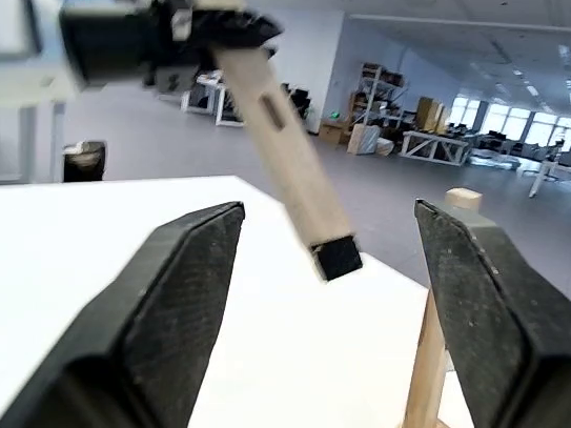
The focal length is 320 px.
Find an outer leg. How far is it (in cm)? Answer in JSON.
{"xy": [318, 217], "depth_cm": 21.0}
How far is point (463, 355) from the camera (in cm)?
7.5
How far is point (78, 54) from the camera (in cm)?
20.0
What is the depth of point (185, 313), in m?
0.070
